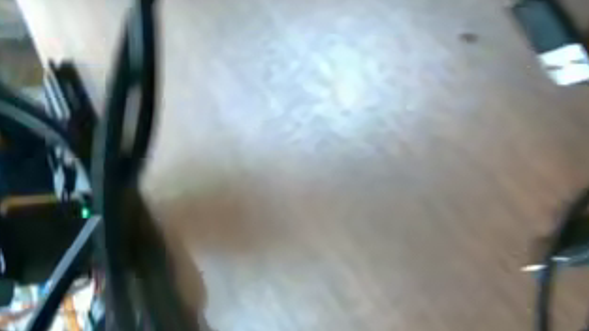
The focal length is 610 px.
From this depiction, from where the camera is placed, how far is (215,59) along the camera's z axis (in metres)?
0.36

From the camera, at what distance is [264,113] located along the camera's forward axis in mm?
321

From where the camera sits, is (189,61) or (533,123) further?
(189,61)

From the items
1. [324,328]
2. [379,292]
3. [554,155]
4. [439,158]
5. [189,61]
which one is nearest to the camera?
[554,155]

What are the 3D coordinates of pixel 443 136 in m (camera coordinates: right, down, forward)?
(0.054, -0.011, 0.226)

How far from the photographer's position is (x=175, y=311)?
1.423 feet

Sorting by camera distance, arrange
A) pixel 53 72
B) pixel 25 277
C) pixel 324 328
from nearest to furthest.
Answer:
1. pixel 324 328
2. pixel 25 277
3. pixel 53 72

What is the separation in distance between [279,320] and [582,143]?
0.629 feet

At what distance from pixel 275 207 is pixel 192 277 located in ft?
0.38

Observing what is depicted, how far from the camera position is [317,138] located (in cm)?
28.6

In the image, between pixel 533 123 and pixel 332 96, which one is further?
pixel 332 96

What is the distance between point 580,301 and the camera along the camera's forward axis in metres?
0.19

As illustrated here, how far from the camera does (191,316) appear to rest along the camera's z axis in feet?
1.36

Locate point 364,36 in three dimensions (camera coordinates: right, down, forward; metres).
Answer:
(0.029, -0.054, 0.254)

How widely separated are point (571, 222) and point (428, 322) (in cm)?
7.5

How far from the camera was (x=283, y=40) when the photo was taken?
0.30 m

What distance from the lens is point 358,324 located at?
0.27m

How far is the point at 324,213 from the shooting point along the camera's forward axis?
0.943 ft

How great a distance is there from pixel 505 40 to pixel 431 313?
0.11m

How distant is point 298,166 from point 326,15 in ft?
0.24

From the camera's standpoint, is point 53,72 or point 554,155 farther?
point 53,72

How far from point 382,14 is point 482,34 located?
1.96 inches

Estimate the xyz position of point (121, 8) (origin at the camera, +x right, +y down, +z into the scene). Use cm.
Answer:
(-13.6, -12.3, 47.0)
